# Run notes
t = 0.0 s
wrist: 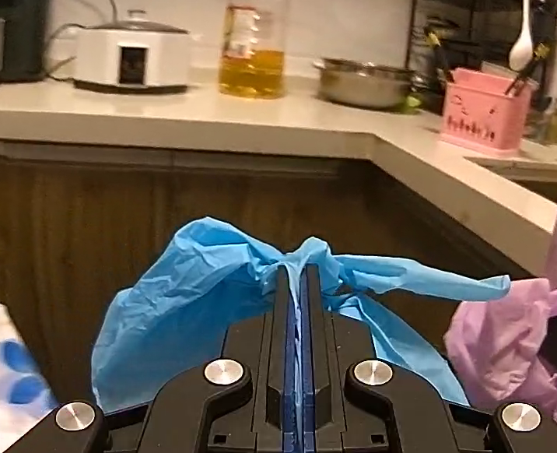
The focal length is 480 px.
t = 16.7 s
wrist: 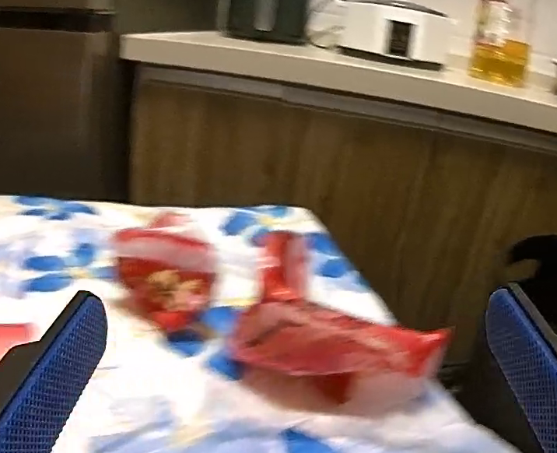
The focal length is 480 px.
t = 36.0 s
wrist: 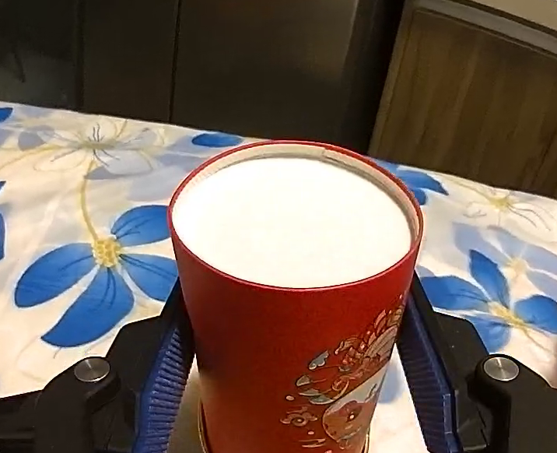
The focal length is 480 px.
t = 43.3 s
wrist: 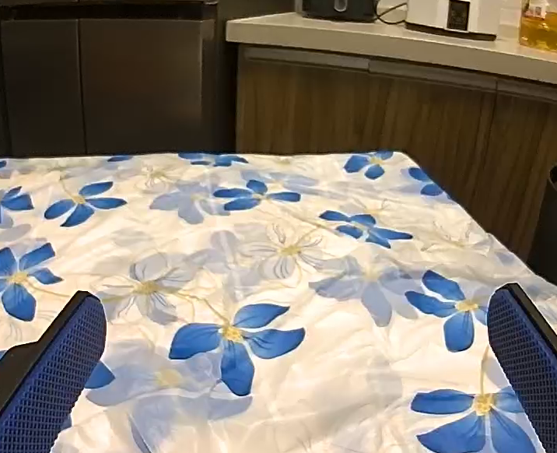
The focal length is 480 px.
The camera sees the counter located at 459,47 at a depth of 90.5 centimetres.
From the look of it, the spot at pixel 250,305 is 37.7 centimetres from the camera.
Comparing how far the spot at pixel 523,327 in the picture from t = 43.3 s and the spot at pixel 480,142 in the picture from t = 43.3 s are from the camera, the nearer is the spot at pixel 523,327 in the picture from t = 43.3 s.
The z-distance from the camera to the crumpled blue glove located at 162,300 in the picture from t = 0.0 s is 14.0 centimetres.
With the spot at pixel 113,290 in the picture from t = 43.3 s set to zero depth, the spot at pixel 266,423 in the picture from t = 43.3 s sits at -9.4 centimetres.
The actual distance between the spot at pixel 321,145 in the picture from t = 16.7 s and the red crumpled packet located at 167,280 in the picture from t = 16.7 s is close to 61.6 centimetres.
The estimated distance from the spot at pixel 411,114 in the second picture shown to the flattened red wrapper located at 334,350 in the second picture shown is 64.5 centimetres.
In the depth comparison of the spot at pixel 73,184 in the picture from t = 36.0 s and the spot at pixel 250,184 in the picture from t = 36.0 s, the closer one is the spot at pixel 250,184 in the picture from t = 36.0 s.
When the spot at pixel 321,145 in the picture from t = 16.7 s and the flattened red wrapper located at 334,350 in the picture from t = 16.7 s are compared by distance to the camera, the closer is the flattened red wrapper located at 334,350 in the picture from t = 16.7 s.
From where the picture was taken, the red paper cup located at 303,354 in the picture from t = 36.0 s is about 8.2 centimetres away.
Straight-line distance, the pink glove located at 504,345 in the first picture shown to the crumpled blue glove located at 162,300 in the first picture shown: 11.1 centimetres.
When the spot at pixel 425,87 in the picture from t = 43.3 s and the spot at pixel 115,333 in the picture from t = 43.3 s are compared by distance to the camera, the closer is the spot at pixel 115,333 in the picture from t = 43.3 s.
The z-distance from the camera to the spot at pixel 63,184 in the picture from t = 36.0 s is 26.8 centimetres.
